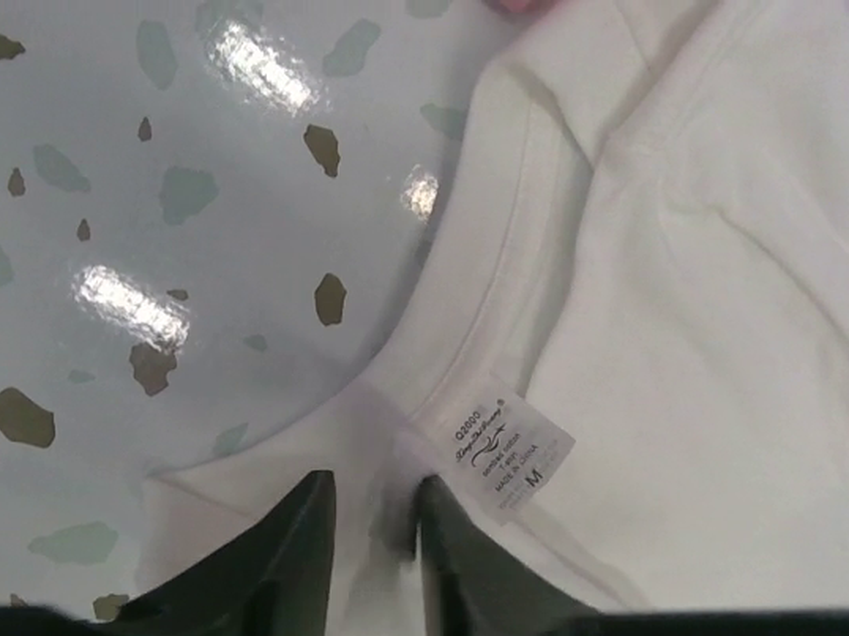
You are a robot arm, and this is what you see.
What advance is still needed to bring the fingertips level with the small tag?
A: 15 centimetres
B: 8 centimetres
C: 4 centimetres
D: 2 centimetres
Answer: D
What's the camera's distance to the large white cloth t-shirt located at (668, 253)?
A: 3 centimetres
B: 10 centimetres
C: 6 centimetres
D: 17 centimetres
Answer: D
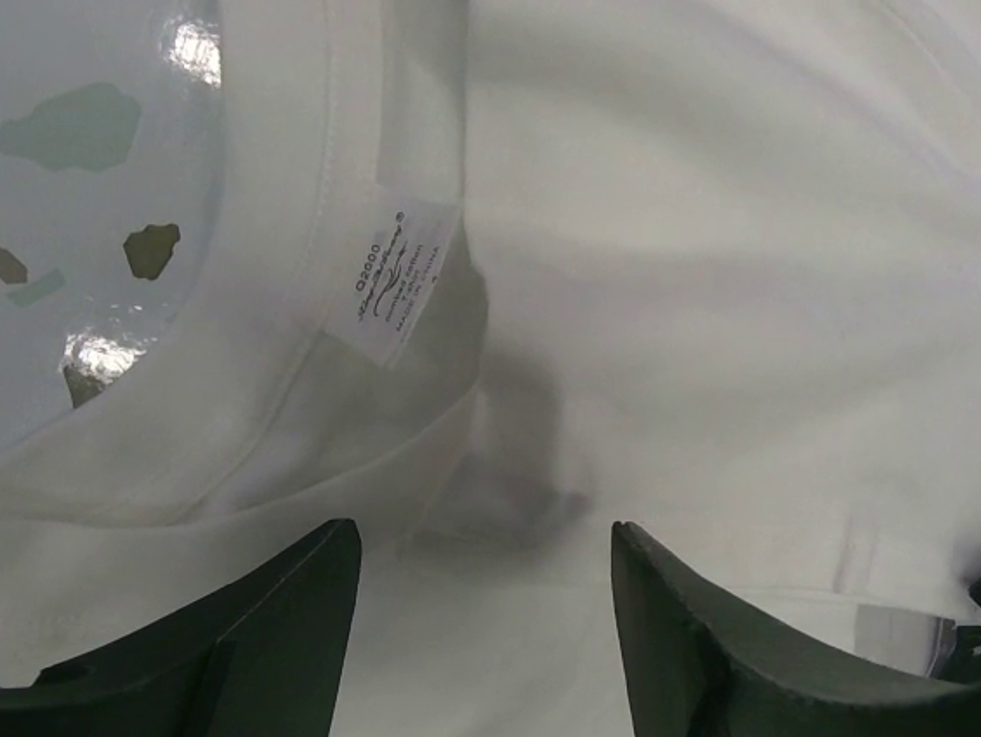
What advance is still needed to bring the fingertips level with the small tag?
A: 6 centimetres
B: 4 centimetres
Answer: B
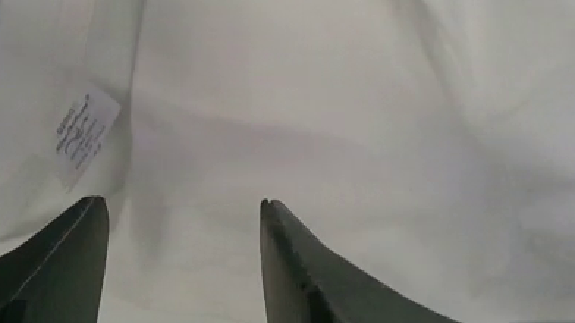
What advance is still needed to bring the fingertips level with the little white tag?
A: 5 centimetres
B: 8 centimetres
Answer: A
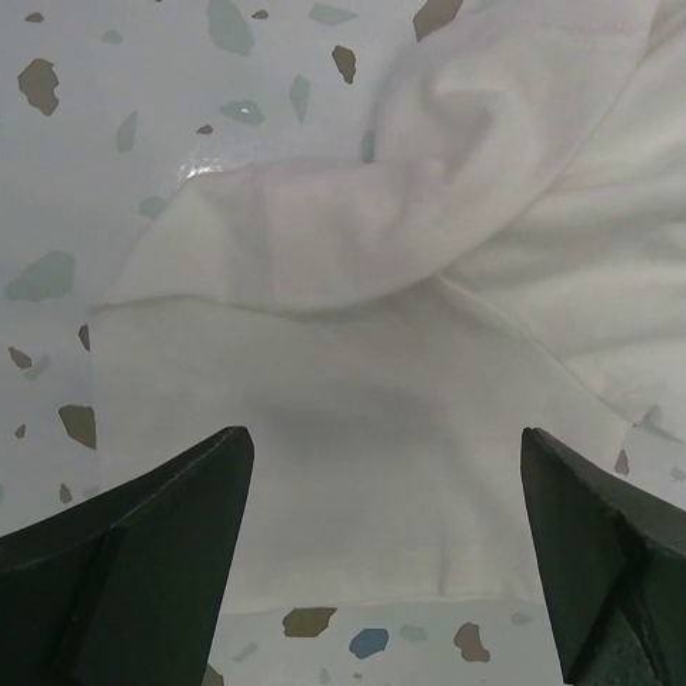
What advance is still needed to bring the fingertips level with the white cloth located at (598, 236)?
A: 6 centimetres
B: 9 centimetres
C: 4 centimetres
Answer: B
